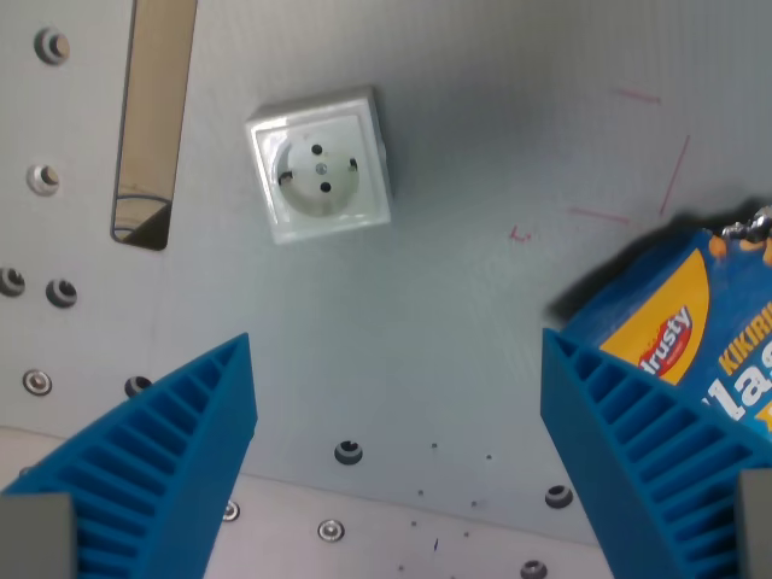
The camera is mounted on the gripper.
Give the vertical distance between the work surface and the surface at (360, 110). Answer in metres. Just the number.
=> 0.041
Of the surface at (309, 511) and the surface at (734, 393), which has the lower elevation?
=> surface at (309, 511)
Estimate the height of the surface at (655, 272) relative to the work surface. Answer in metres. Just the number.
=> 0.029
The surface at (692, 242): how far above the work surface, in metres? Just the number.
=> 0.029
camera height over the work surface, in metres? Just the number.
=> 0.404
